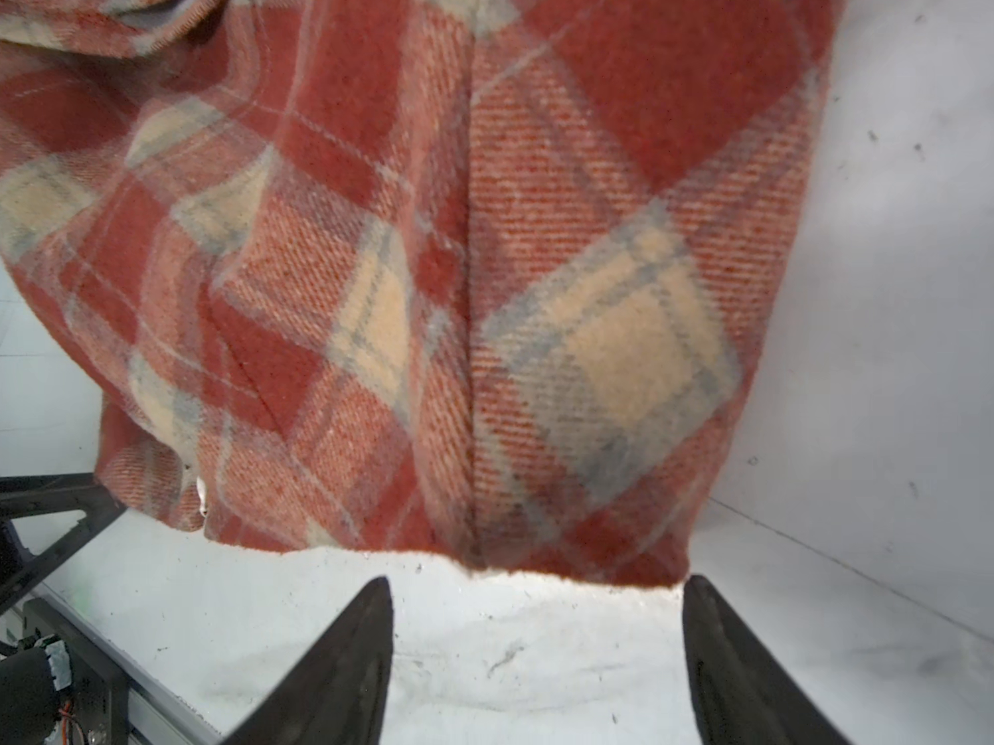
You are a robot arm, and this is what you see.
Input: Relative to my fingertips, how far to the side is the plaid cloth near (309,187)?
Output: 2.7 inches left
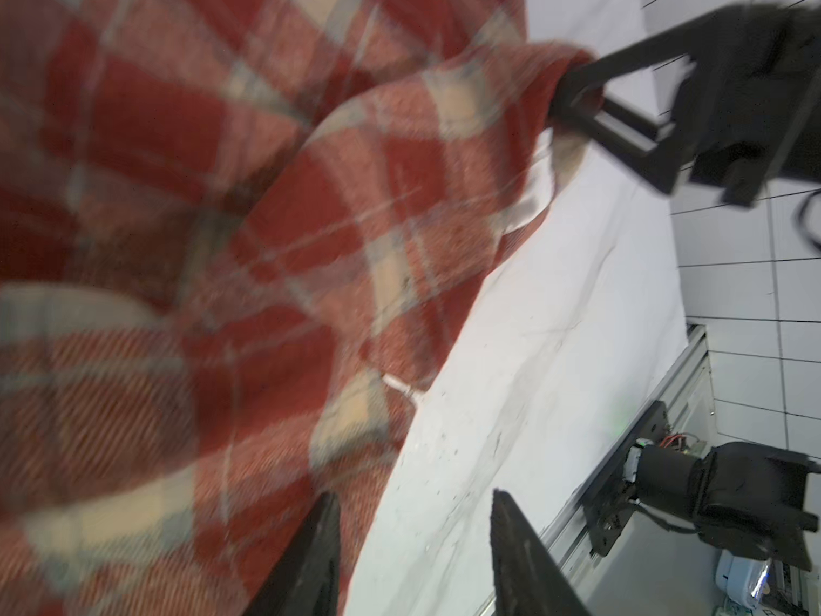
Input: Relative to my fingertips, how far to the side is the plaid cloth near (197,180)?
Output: 3.5 inches left
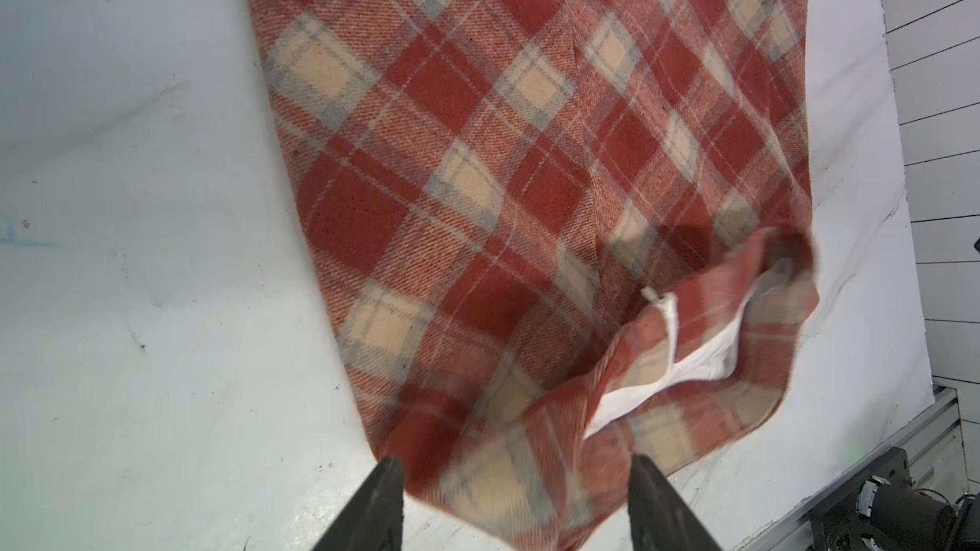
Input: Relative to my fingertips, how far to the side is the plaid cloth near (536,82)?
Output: 0.9 inches right
